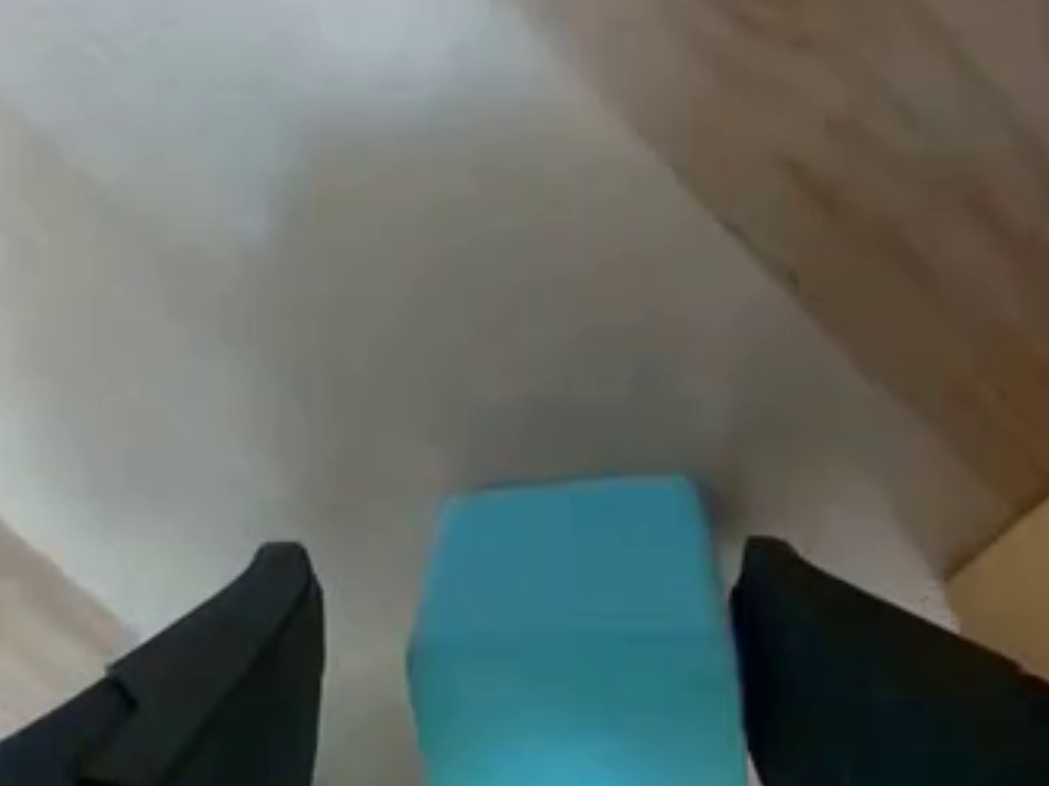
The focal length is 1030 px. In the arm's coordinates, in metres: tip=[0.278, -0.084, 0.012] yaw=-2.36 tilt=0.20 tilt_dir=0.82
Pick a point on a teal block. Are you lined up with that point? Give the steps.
Teal block: at (572, 667)
Spot straight below the gripper: (522, 598)
Offset right in the image: about 0.006 m
Offset up in the image: about 0.004 m
Image right, in the arm's axes = (cos(yaw), sin(yaw)) = (cos(-2.36), sin(-2.36)) = (-0.710, -0.704)
Image up, in the arm's axes = (-sin(yaw), cos(yaw)) = (0.704, -0.710)
Move = offset right * image right + offset up * image up = 0.006 * (-0.710, -0.704) + 0.004 * (0.704, -0.710) = (-0.001, -0.007) m
New position = tip + move = (0.278, -0.084) + (-0.001, -0.007) = (0.277, -0.091) m
Distance to move = sqrt((-0.001)^2 + (-0.007)^2) = 0.007 m
Lined up (within 0.02 m)? 0.007 < 0.02, so yes
